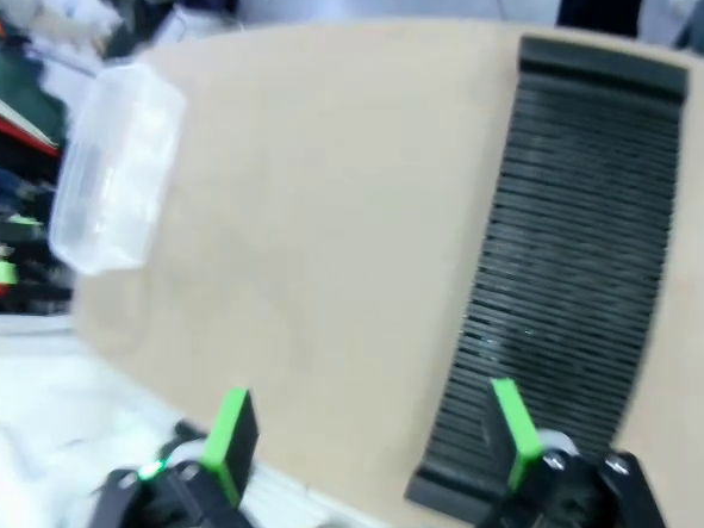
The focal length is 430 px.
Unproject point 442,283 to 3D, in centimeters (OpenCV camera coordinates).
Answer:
(9.2, 1.9, 43.0)

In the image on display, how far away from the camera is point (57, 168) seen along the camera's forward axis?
142.7 centimetres

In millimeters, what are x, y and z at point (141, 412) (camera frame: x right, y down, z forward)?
(-473, 330, 841)

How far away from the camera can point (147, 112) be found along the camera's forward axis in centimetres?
55.1

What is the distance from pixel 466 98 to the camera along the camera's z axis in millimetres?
433

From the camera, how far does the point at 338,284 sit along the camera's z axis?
1.589ft

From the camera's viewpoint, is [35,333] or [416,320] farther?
[35,333]

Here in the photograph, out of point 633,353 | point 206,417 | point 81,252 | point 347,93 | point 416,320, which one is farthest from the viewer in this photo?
point 81,252

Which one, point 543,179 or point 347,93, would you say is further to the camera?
point 347,93

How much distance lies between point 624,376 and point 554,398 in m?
0.070

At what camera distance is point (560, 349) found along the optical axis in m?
0.352

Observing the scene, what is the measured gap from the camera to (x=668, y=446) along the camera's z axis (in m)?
0.298

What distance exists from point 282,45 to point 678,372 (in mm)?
628

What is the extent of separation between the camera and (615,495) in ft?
0.246

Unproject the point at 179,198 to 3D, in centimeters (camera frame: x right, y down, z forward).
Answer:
(-26.6, -10.1, 62.0)

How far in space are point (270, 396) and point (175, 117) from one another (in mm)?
453

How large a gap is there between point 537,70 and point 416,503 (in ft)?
1.461

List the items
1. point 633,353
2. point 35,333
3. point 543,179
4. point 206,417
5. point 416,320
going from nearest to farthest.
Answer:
point 633,353 → point 543,179 → point 416,320 → point 206,417 → point 35,333

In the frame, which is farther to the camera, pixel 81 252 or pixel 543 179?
pixel 81 252

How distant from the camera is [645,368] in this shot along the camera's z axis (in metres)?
0.321

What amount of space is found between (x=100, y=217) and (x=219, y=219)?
31.7 centimetres

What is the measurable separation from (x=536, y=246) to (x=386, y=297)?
0.547 ft

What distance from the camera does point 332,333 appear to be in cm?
48.3
